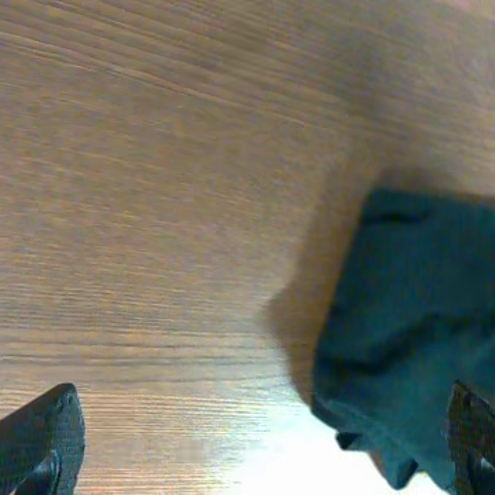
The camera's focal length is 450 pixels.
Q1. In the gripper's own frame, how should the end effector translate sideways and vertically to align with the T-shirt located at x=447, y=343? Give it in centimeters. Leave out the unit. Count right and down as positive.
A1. (11.8, 11.1)

